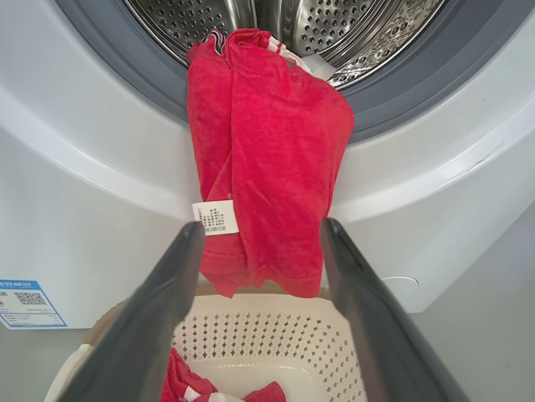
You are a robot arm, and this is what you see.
Operator: Up or down in the image: which way must the steel drum move to reach the hanging garment at (265, 147)?
Robot: down
Operator: In comparison to the hanging garment at (265, 147), how is the steel drum placed relative to the camera: farther or closer?
Robot: farther
Operator: is the hanging garment at (265, 147) less than 5 cm across
Yes or no?
Robot: no
